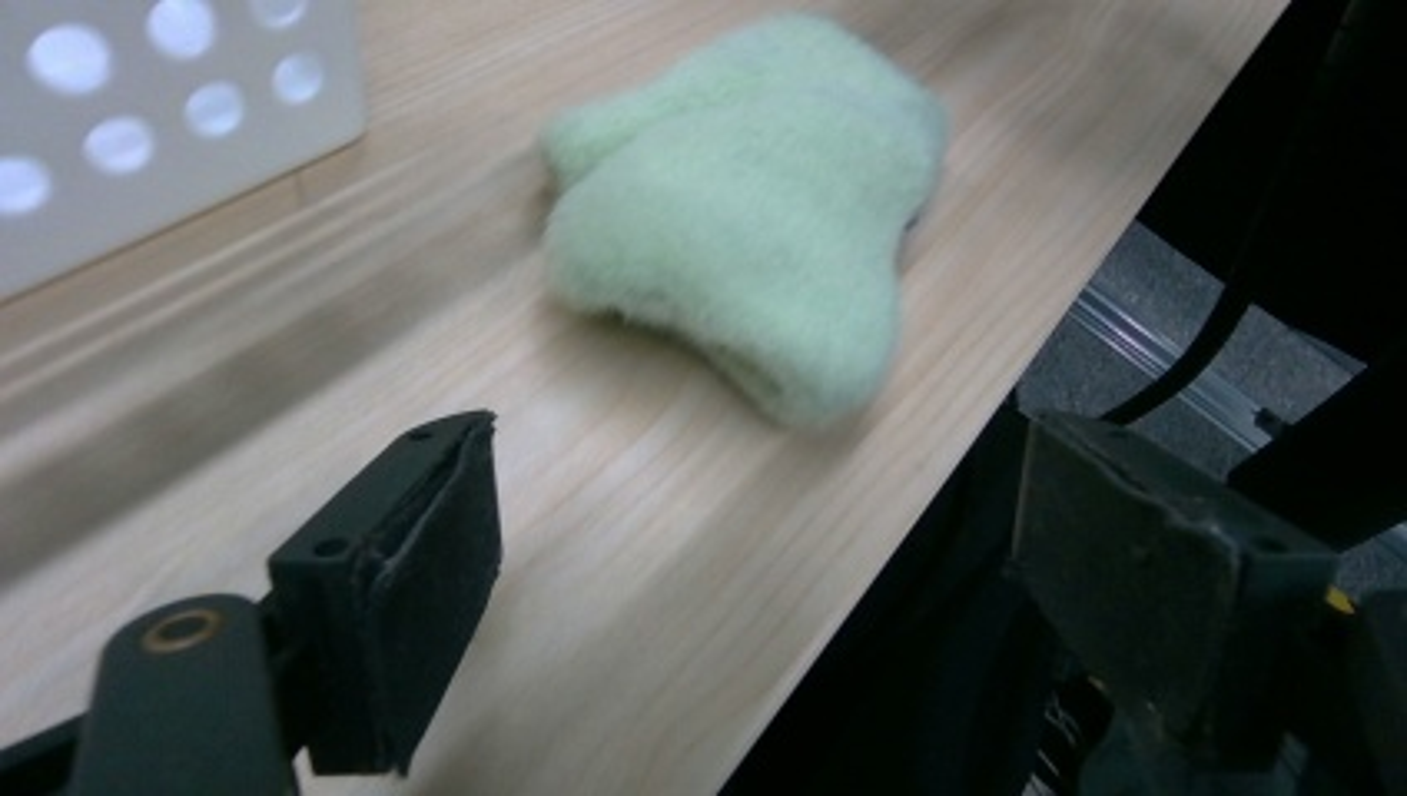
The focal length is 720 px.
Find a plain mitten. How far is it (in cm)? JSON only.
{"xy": [748, 200], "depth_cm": 13.1}
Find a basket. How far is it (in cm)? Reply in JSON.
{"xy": [150, 117], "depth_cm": 11.1}
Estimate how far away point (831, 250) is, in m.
0.134
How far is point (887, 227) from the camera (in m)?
0.148
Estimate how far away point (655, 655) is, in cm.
11.4
